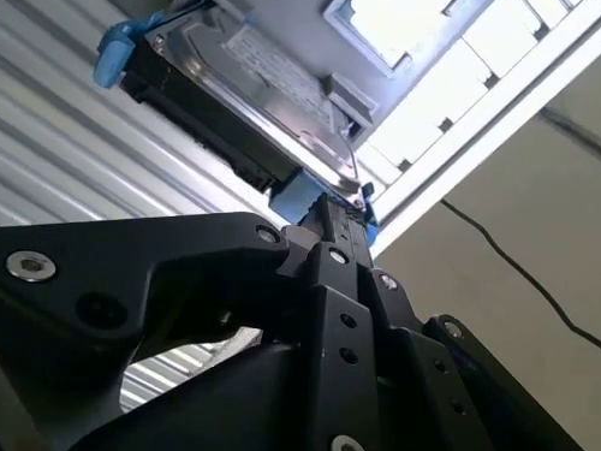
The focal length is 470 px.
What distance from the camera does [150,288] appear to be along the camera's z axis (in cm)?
8.2

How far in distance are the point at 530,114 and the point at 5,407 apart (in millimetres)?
337

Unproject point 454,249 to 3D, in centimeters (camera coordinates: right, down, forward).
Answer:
(42.8, 6.7, 129.1)

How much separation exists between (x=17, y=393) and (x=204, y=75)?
0.127 metres

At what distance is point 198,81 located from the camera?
0.541ft

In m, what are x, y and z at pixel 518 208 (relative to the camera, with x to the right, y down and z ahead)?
(0.534, -0.041, 1.137)

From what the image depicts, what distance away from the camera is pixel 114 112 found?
32.7cm

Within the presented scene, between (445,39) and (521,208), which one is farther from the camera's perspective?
(521,208)

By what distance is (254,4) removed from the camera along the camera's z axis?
0.935 ft

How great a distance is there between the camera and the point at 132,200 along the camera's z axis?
14.19 inches

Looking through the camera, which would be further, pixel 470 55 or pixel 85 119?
pixel 85 119

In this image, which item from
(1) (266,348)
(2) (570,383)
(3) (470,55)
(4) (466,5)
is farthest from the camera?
(2) (570,383)

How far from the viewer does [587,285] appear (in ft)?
4.181

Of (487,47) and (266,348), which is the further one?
(487,47)

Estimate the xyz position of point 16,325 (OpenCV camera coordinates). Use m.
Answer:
(-0.038, 0.013, 0.063)

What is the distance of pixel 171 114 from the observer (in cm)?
17.0

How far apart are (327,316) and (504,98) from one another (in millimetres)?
285

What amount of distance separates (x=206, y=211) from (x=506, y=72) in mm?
232

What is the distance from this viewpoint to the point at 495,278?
133.9 centimetres

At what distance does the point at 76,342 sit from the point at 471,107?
0.311m

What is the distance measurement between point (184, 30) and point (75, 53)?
0.166 metres

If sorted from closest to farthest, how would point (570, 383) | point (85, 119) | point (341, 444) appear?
1. point (341, 444)
2. point (85, 119)
3. point (570, 383)

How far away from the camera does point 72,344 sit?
6.3 cm
